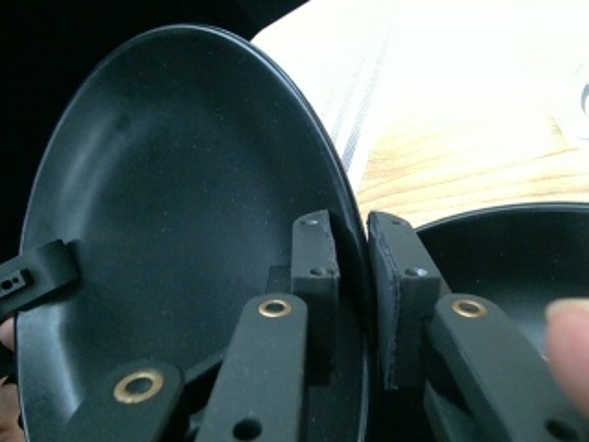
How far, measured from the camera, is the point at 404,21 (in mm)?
344

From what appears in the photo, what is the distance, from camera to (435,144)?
9.28 inches

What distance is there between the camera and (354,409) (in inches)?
3.46

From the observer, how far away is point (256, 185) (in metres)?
0.159

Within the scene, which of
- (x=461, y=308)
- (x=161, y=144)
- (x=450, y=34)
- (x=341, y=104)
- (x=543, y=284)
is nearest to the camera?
(x=461, y=308)

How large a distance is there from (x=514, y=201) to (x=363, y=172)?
10.5 centimetres

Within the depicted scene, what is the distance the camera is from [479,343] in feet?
0.194

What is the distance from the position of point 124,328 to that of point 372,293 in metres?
0.156

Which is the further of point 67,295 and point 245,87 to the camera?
point 67,295

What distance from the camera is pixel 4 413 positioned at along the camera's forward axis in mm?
221

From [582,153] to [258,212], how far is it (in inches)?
5.75

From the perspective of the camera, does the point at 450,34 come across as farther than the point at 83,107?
Yes

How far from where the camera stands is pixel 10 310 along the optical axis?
0.211 m

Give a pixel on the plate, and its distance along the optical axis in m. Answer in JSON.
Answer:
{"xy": [164, 174], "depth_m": 0.196}

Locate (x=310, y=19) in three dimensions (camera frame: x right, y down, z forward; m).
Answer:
(0.020, -0.255, 0.502)

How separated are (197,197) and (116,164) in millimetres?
56

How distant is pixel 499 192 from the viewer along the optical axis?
0.189m

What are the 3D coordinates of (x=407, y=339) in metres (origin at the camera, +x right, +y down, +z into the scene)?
(0.021, 0.022, 0.074)
